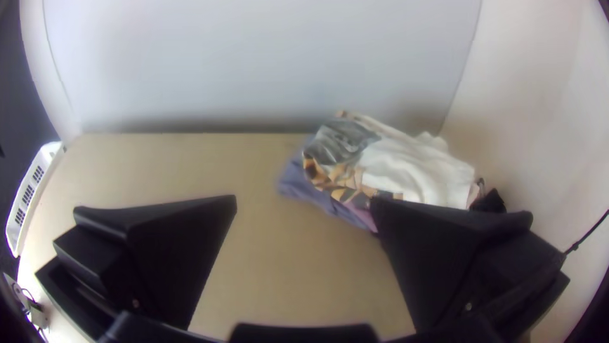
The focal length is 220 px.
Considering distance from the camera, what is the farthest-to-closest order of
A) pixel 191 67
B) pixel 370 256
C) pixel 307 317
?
pixel 191 67
pixel 370 256
pixel 307 317

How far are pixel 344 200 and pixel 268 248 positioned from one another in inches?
5.85

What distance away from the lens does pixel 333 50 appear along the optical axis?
0.567 m

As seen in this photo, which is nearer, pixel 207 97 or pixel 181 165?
pixel 181 165

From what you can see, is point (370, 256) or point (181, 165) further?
point (181, 165)

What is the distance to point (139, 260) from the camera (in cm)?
4.0

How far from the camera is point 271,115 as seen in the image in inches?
28.32

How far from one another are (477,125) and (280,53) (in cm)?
79.8

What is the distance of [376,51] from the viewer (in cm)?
56.4

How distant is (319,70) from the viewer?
61.0cm

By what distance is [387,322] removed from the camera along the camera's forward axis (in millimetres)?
229

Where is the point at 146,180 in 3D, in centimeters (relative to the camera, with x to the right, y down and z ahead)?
(-36.7, 8.0, 40.3)

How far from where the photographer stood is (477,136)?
2.350 feet

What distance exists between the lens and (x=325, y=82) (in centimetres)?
63.8

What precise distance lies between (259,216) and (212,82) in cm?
46.8

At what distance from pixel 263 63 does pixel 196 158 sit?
326mm

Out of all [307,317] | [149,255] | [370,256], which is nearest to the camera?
[149,255]

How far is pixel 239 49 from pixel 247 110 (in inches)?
8.35

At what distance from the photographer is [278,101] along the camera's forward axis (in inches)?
26.94

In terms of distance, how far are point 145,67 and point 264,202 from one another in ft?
2.069

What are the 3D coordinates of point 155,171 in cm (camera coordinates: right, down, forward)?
(-35.4, 6.0, 42.4)

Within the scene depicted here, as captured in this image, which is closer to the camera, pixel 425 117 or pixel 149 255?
pixel 149 255

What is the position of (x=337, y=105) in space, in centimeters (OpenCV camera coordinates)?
(10.6, -12.9, 69.7)
